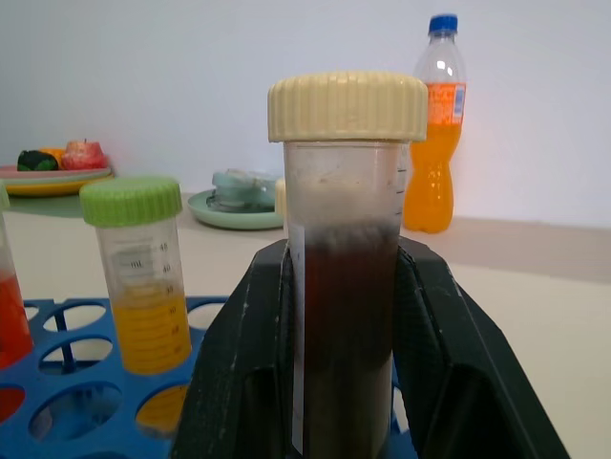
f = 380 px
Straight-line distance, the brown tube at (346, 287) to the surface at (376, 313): 0.9 cm.
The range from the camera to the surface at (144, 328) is 13.9 cm.
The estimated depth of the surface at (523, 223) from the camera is 51.0 cm.
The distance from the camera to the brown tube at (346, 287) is 7.6 cm.
